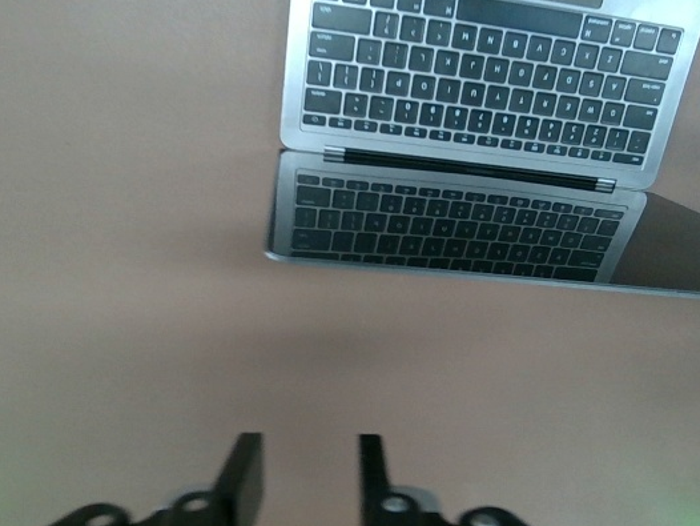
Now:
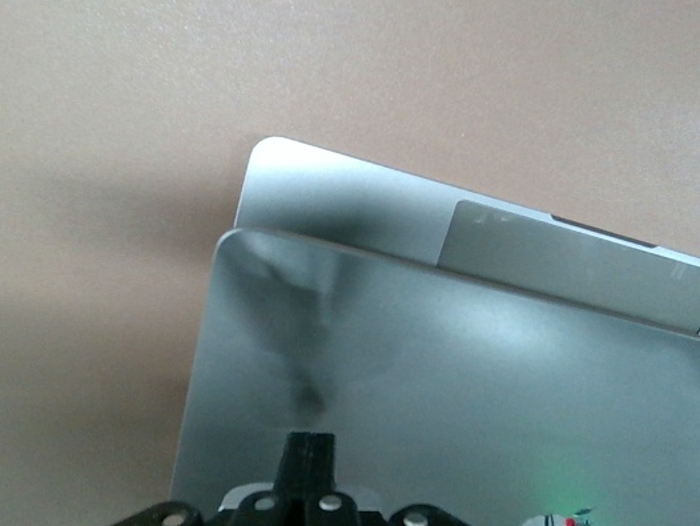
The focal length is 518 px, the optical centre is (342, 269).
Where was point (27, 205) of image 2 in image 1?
out of view
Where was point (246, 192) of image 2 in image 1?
out of view
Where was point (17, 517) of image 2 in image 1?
[190, 111]
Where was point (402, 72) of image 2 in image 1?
out of view
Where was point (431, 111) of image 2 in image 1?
out of view
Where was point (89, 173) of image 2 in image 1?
out of view
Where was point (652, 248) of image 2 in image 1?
out of view
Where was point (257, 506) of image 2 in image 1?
on the gripper
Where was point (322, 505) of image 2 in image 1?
on the gripper
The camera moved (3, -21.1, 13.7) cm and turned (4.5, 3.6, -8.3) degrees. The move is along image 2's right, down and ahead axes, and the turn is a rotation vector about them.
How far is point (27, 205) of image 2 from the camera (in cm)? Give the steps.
Same point in image 1: out of view, so can't triangulate
Depth by eye ≈ 19.5 cm
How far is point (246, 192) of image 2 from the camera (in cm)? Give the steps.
Same point in image 1: out of view, so can't triangulate
Depth by eye ≈ 19.8 cm
